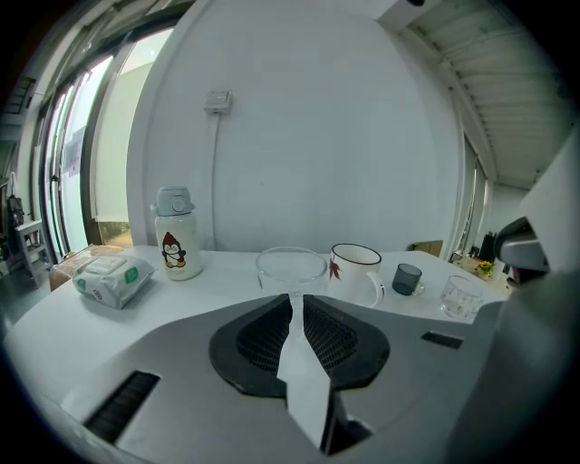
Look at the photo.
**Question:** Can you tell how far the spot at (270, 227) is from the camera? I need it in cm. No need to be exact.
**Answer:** 49

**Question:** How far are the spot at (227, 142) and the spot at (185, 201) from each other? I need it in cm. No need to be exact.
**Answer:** 30

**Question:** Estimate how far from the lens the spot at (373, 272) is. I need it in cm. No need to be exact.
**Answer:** 16

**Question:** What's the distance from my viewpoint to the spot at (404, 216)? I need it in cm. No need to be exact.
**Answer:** 62

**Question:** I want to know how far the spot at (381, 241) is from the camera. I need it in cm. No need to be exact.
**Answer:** 62

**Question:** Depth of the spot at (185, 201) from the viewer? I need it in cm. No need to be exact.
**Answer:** 21

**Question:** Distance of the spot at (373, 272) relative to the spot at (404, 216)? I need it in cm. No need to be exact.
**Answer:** 70

